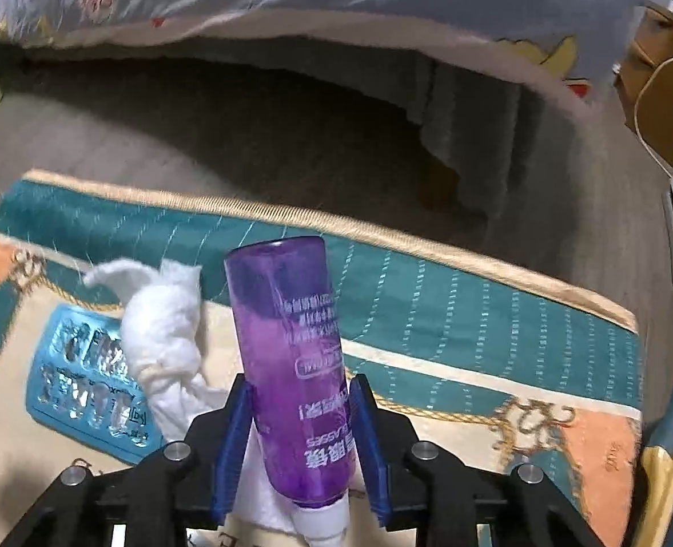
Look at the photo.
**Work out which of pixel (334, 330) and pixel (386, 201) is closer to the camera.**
Pixel (334, 330).

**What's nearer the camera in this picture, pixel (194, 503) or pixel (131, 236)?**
Pixel (194, 503).

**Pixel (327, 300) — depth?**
Around 0.102 meters.

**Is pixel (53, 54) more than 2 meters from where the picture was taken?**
No.

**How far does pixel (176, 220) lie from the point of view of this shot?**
Around 0.184 meters.

